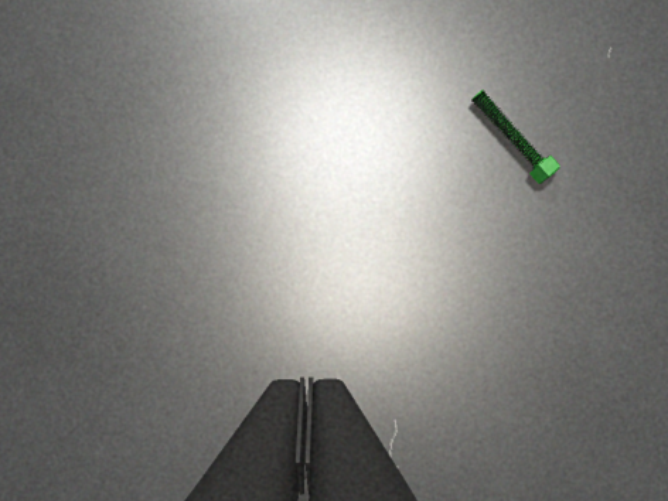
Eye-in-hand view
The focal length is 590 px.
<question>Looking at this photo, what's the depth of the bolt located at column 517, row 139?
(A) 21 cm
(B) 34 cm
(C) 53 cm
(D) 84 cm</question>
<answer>(A)</answer>
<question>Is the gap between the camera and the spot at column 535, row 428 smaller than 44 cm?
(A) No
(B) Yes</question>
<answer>(B)</answer>
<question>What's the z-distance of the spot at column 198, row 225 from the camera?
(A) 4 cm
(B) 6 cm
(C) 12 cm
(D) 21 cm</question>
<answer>(D)</answer>
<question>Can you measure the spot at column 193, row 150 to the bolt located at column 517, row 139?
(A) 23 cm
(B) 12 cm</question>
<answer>(B)</answer>
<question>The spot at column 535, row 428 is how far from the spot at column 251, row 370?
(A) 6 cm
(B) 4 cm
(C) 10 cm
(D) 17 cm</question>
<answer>(C)</answer>
